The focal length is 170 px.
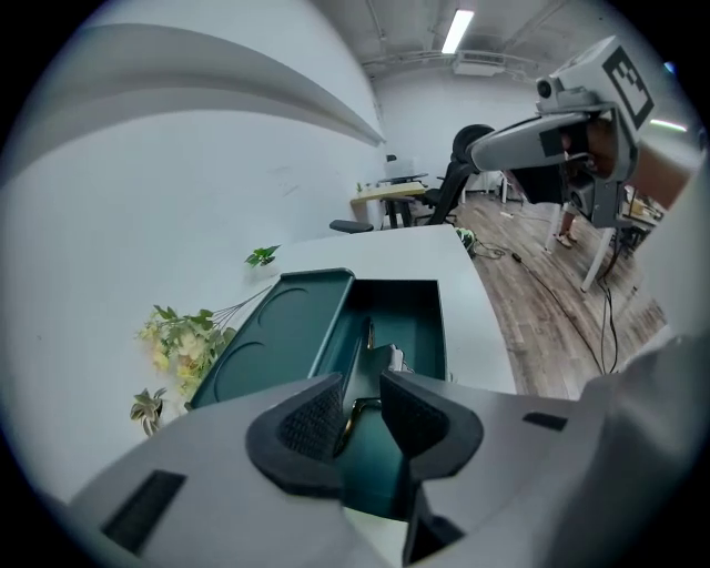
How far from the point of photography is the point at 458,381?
157 millimetres

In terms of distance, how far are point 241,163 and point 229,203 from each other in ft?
0.520

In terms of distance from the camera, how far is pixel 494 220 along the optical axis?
6.681 ft

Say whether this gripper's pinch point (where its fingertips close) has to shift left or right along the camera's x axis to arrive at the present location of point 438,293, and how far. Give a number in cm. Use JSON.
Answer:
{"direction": "right", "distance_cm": 8.9}

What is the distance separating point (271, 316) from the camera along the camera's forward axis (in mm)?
216

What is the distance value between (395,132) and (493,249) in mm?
3112

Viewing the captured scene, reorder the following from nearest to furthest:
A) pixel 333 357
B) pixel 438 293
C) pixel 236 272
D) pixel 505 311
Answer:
pixel 438 293, pixel 333 357, pixel 236 272, pixel 505 311

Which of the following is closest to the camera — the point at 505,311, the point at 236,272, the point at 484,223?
the point at 236,272

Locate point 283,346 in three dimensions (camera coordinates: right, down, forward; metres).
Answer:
(-0.084, 0.067, 0.173)

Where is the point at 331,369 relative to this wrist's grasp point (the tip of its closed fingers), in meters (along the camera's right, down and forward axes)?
(-0.043, 0.054, 0.091)

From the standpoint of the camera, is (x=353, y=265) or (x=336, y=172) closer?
(x=353, y=265)

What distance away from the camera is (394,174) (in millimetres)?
2113

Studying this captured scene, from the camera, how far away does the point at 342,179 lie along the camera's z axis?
1169 mm

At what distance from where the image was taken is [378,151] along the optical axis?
266.8cm

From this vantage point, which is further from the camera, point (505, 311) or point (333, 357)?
point (505, 311)

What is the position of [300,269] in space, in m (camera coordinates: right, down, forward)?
(-0.164, -0.050, 0.456)

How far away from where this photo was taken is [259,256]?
1.448ft

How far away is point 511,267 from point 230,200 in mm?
2021

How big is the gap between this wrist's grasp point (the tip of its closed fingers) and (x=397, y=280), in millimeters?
140

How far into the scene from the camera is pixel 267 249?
0.443m

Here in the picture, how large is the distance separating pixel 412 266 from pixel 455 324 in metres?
0.161

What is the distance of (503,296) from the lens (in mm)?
1056

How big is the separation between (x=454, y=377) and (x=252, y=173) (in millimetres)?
751

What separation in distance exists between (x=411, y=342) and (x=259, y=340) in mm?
197

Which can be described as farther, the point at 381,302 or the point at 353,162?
the point at 353,162

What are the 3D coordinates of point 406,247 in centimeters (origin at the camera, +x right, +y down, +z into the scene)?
(12.2, -9.8, 40.7)

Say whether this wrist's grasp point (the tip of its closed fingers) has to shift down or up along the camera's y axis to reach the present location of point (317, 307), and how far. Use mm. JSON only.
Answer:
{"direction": "up", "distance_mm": 26}
